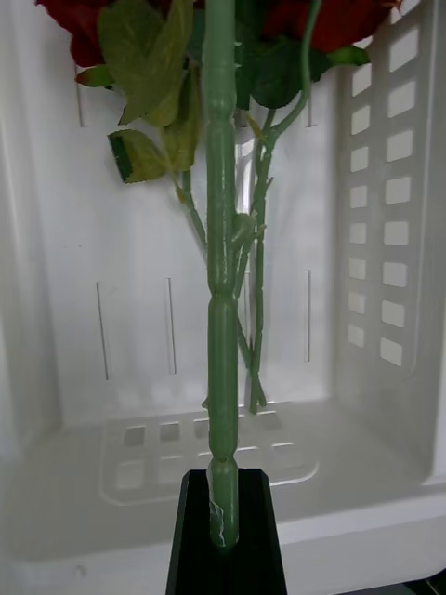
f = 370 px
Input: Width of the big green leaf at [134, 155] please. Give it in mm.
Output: 26 mm
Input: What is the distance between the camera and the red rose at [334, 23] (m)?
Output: 0.206 m
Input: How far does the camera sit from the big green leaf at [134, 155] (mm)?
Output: 226 mm
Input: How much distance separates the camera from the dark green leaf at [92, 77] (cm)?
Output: 21.1 cm
